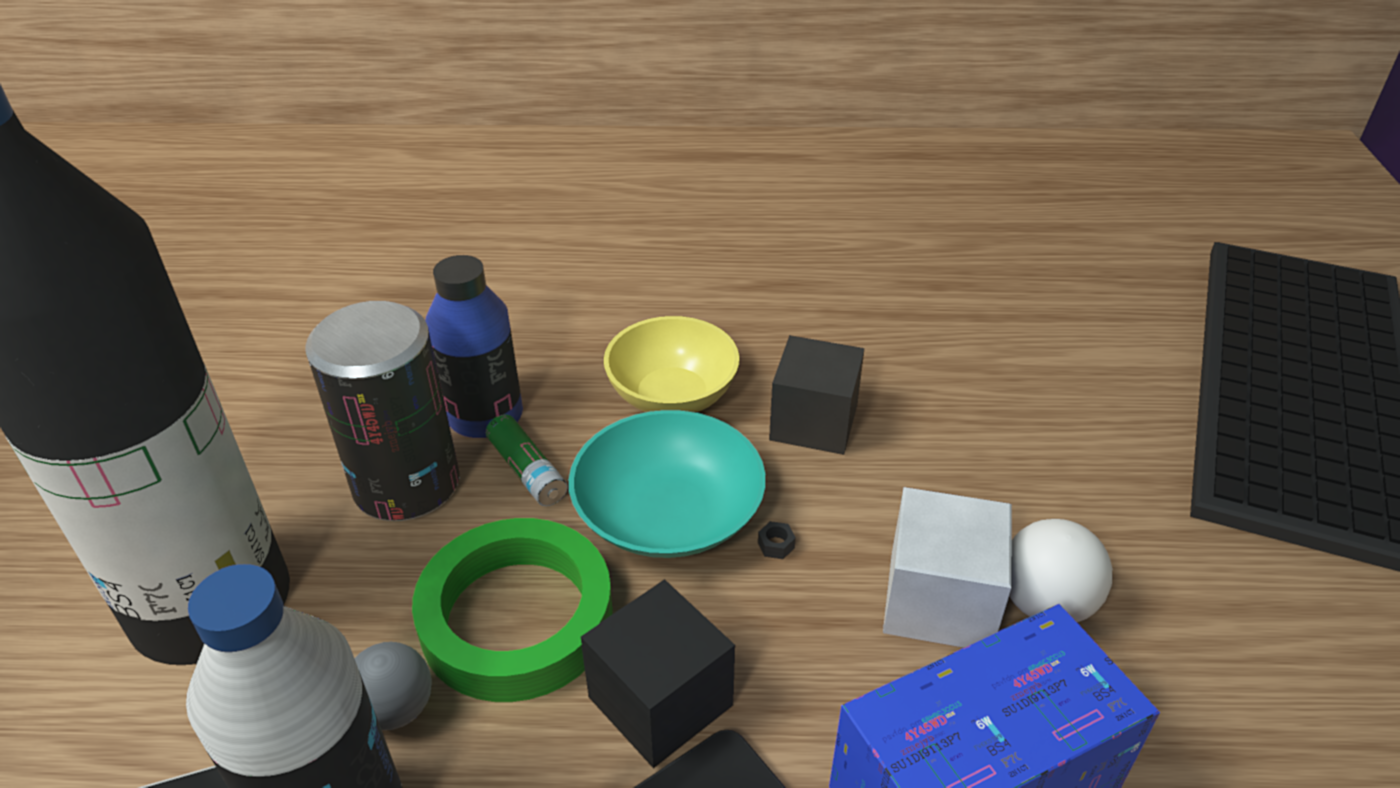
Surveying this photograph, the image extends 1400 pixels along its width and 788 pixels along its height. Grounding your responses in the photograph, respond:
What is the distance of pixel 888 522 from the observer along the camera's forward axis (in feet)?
2.116

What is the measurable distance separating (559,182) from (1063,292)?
17.05 inches

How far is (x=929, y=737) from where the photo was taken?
458 millimetres

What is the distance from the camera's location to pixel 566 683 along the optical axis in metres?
0.561

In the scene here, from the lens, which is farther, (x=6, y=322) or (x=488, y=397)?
(x=488, y=397)

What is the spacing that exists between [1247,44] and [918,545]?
670 mm

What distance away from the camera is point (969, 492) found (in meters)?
0.663

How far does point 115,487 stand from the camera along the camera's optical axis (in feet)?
1.583

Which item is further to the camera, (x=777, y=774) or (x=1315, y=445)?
(x=1315, y=445)

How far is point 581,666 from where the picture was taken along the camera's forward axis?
56.3cm

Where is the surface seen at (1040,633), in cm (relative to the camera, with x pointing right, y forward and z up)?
(15.8, 49.8, -11.1)

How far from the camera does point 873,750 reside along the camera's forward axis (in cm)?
45.4

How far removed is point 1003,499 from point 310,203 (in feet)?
2.045

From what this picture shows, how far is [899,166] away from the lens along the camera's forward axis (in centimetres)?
95.9

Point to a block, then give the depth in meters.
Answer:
(659,671), 0.506 meters

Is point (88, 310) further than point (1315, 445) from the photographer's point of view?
No

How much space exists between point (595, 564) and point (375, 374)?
15.7 centimetres

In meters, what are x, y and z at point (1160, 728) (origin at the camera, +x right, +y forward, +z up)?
(0.233, 0.542, -0.169)

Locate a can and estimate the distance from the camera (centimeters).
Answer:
(385,408), 58.3 centimeters
